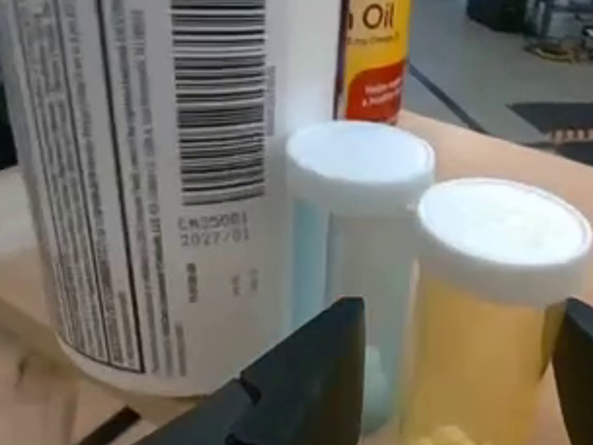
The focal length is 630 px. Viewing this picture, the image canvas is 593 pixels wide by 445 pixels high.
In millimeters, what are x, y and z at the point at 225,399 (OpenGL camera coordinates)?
(-7, -19, -72)

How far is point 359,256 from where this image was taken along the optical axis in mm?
110

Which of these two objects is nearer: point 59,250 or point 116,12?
point 116,12

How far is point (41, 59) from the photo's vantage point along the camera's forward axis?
0.110 meters

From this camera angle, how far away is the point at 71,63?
0.108 m

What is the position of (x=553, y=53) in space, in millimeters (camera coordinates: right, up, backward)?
(1751, 1158, -4078)

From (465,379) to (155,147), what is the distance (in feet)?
0.209

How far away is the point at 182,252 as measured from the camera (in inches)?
4.80

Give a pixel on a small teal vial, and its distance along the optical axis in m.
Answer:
[352,248], 0.110 m

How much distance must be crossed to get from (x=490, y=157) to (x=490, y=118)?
2.948m

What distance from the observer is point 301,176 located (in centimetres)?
10.8

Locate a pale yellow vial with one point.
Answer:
(490, 344)

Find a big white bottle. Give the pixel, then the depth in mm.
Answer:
[166,90], 107 mm

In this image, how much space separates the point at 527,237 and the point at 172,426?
5.4 centimetres

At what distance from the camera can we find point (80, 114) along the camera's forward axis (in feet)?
0.366

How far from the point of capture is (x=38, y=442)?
321 millimetres

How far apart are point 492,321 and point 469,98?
3345 millimetres

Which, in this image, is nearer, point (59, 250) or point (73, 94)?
point (73, 94)

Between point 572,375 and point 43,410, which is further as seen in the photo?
point 43,410

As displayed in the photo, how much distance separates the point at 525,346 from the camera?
91mm
